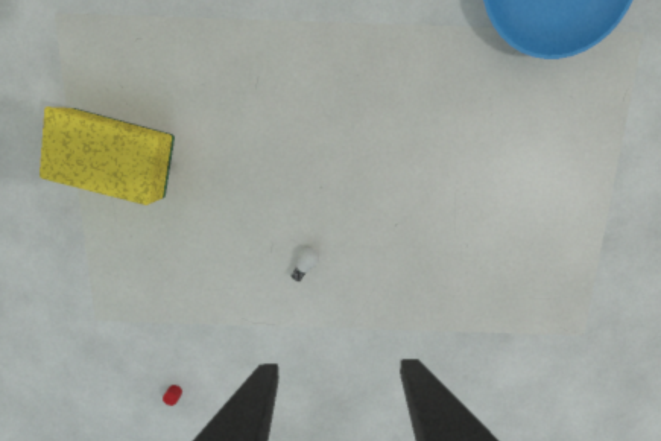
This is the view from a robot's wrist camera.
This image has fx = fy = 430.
the sponge seen at x=105, y=155 separation from fingertips: 0.31 m
Gripper-view vertical move to the cap seen at x=172, y=394: down
the cap seen at x=172, y=394 left-right relation to gripper: left
sideways move to the spot at pixel x=104, y=336: 0.24 m left
